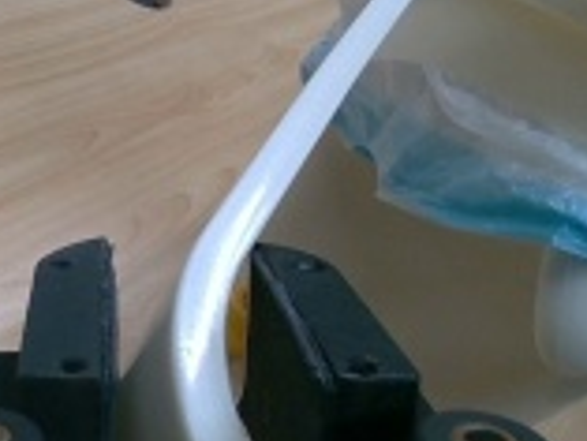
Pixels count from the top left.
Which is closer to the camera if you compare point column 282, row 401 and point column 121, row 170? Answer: Point column 282, row 401
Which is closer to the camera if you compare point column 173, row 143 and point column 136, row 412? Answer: Point column 136, row 412
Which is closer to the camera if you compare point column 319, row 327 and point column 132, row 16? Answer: Point column 319, row 327
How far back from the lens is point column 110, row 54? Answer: Around 53.1 cm
